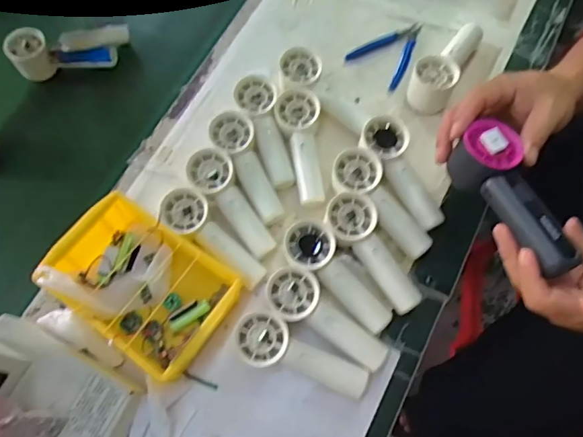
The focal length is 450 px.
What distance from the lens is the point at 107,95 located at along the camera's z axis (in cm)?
72.9

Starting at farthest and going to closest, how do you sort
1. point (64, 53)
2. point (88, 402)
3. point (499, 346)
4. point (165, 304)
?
1. point (499, 346)
2. point (64, 53)
3. point (165, 304)
4. point (88, 402)

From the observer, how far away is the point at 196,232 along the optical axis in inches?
20.47

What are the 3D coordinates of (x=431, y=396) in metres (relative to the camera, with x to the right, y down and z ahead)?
(0.318, 0.406, 1.027)

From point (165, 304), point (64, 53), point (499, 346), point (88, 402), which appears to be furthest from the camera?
point (499, 346)

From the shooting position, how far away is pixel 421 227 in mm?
537

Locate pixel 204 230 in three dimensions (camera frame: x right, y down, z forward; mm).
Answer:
(-102, 14, 525)

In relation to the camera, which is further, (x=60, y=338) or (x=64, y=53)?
(x=64, y=53)

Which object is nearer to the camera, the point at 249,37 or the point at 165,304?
the point at 165,304

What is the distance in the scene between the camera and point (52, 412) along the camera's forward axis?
0.451 m

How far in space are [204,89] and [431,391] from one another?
82.5cm

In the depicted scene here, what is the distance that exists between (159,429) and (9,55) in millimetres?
573

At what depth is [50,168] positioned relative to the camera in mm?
734

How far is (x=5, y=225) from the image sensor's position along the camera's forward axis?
2.289ft

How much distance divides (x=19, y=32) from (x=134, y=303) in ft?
1.532

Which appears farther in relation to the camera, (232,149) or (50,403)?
(232,149)

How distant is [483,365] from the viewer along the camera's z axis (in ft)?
3.450

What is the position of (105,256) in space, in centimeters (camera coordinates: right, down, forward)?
(-22.0, 4.5, 53.5)

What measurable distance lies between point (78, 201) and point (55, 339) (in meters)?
0.318

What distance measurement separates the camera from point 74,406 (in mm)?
445

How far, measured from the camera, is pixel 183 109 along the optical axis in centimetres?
65.3

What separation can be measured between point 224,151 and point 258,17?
278mm

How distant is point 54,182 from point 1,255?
13.9cm
